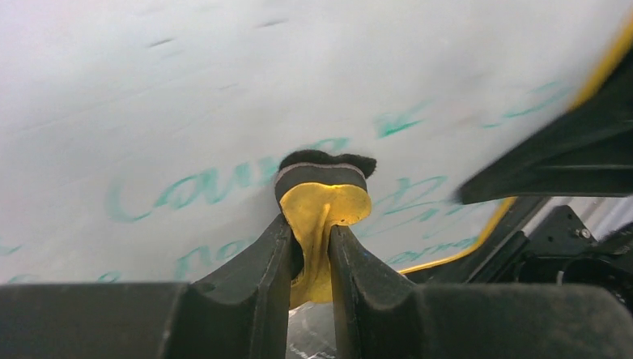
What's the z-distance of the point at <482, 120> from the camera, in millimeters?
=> From where the picture was taken, the point at <482, 120> is about 138 mm away.
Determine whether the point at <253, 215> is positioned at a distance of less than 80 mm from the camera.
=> No.
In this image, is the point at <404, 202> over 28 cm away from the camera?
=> No.
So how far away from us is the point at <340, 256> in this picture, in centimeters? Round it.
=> In this image, the depth of the point at <340, 256> is roughly 10 cm.
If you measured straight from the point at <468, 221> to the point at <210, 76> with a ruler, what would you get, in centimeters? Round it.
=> The real-world distance between the point at <468, 221> and the point at <210, 76> is approximately 18 cm.
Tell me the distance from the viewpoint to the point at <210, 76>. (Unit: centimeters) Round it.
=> Measured from the camera, the point at <210, 76> is 10 cm away.
